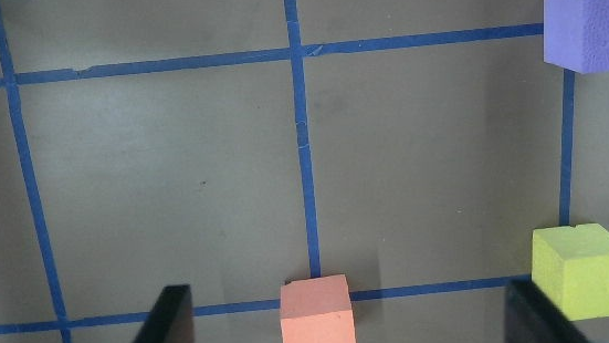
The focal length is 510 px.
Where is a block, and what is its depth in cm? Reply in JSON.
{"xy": [584, 266], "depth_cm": 42.3}
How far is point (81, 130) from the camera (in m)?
0.446
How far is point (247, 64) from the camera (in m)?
0.437
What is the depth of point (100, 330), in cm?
49.1
